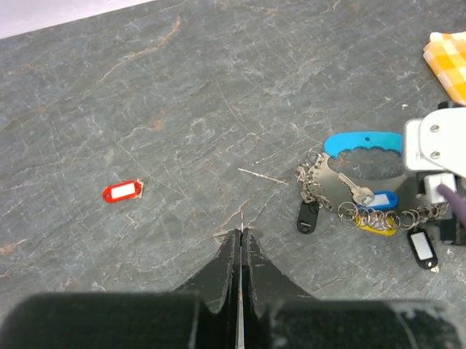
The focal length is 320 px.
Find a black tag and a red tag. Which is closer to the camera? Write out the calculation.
Black tag: pixel (421, 244), depth ~ 36.1 cm
Red tag: pixel (126, 190), depth ~ 40.2 cm
Compare the depths: 36.1 < 40.2
Closer to the camera: black tag
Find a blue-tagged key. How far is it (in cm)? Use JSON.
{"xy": [387, 199], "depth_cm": 38.4}
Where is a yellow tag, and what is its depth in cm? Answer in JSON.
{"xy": [381, 229], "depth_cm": 37.3}
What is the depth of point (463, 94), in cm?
43.3
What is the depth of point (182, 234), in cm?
38.1
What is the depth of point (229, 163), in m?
0.417
